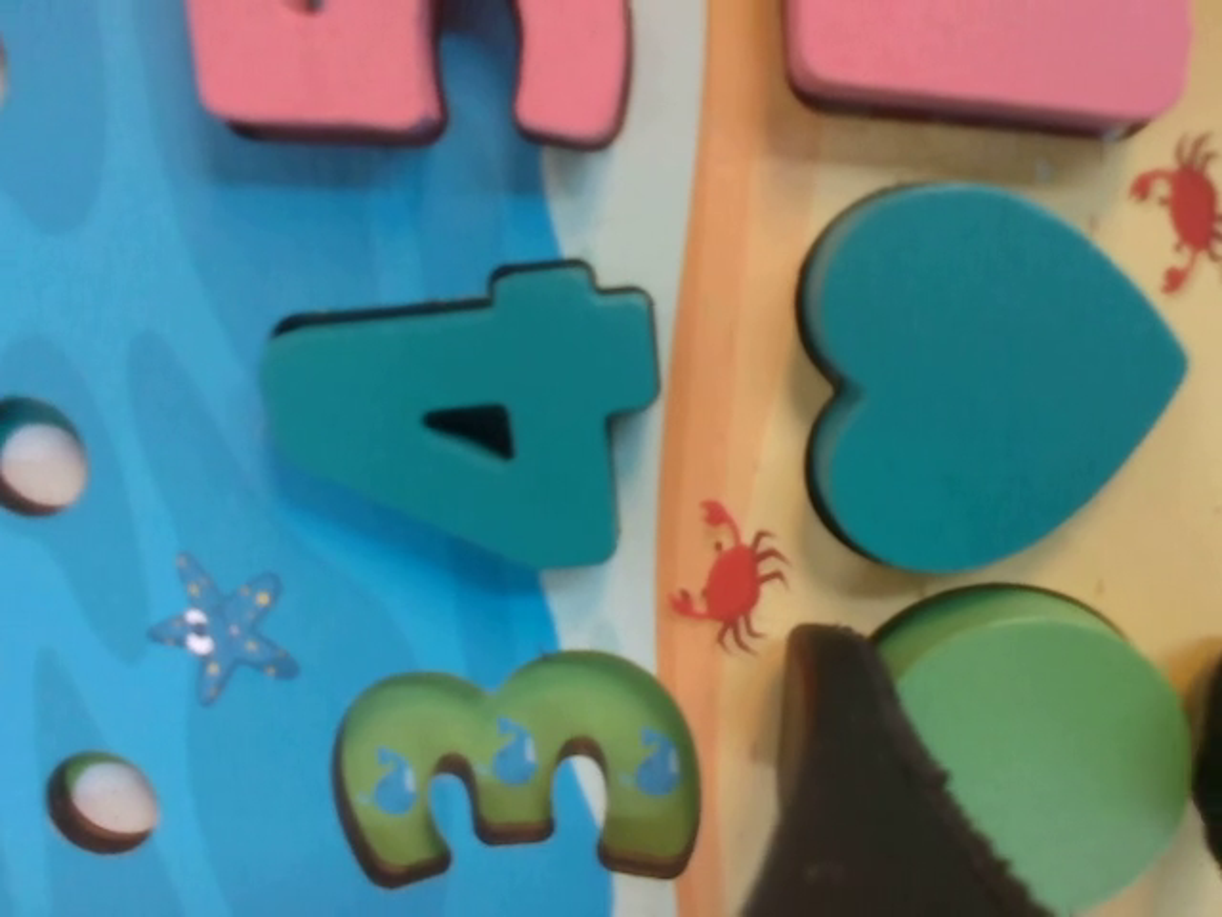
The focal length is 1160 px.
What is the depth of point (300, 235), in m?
0.12
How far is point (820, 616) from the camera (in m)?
0.12
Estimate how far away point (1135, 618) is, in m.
0.12
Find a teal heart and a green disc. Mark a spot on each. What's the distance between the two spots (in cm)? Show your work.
Teal heart: at (974, 373), depth ≈ 11.1 cm
Green disc: at (1041, 755), depth ≈ 11.8 cm
Difference in the image plane ≈ 3.9 cm
Depth difference = 11.8 − 11.1 = 0.7 cm
Total distance = √(difference in the image plane² + depth difference²) = √(3.9² + 0.7²) = 4.0 cm
